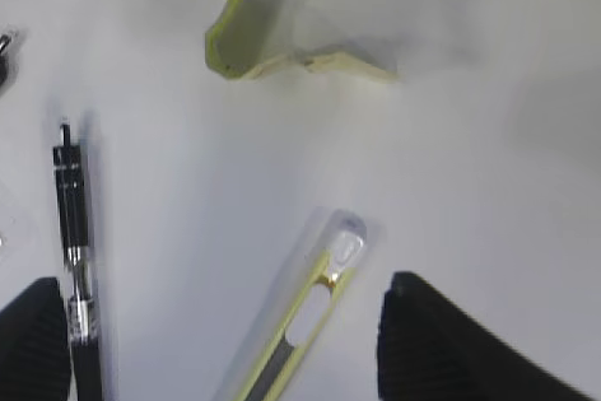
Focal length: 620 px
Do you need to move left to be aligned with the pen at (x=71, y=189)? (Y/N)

Y.

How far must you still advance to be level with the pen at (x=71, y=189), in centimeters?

13.3 centimeters.

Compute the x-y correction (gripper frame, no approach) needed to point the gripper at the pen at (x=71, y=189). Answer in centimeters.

Left by 5.9 centimeters; down by 4.4 centimeters.

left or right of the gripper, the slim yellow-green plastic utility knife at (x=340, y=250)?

Right.

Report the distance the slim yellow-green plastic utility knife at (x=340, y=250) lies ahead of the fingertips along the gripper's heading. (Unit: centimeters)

11.1 centimeters.

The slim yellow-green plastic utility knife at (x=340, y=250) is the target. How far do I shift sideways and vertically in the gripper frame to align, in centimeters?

Right by 5.0 centimeters; down by 6.2 centimeters.

